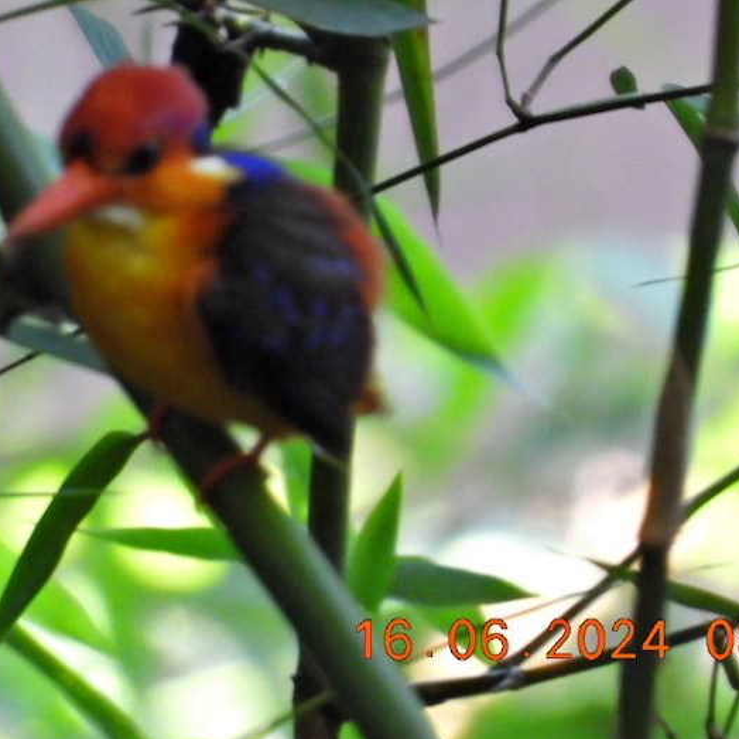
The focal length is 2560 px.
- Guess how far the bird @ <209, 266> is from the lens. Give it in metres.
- Approximately 0.476 metres.
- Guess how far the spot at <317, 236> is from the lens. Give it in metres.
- Approximately 0.482 metres.
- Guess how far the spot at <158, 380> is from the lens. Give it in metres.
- Approximately 0.464 metres.
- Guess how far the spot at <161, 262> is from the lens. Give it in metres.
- Approximately 0.473 metres.
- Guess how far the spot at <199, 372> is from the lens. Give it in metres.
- Approximately 0.470 metres.
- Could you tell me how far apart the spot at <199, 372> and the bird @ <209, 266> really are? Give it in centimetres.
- They're about 2.0 centimetres apart.
